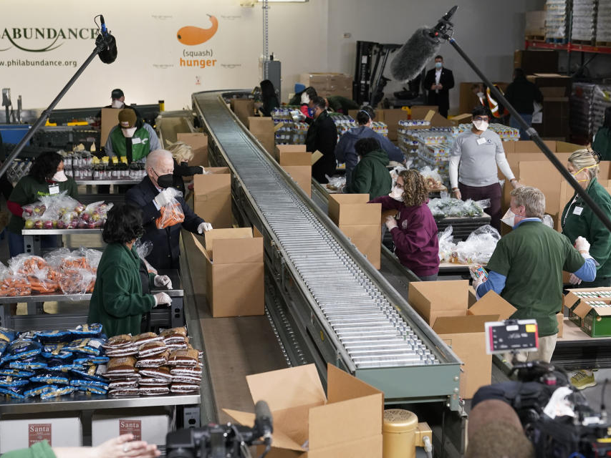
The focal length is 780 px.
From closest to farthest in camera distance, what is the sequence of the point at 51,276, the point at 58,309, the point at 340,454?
the point at 340,454, the point at 51,276, the point at 58,309

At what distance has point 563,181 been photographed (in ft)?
23.6

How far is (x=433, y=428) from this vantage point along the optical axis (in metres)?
2.93

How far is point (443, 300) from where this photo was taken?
3.49 meters

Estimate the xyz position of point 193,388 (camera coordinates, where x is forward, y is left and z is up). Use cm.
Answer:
(329, 47, -67)

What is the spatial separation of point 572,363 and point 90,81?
13.3m

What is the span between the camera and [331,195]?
537cm

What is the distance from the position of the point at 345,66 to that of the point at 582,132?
576 centimetres

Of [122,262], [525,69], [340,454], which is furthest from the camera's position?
[525,69]

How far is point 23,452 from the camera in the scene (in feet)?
7.80

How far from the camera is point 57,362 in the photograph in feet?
10.7

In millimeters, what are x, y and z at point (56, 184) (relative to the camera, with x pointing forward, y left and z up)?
(6301, 2014, 362)

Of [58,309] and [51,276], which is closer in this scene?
[51,276]

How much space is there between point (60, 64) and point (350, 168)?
1030cm

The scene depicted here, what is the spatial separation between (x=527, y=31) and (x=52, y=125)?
36.2 feet

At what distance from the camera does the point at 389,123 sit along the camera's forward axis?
11265mm

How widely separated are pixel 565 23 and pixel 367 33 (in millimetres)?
4746

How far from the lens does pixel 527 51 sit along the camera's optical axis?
54.7 feet

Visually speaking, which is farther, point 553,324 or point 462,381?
point 553,324

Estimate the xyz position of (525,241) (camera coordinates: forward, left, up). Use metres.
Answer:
(4.12, -1.15, -0.07)

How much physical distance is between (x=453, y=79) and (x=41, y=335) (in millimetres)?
14310

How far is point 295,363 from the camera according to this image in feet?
11.7

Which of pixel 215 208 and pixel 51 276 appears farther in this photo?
pixel 215 208
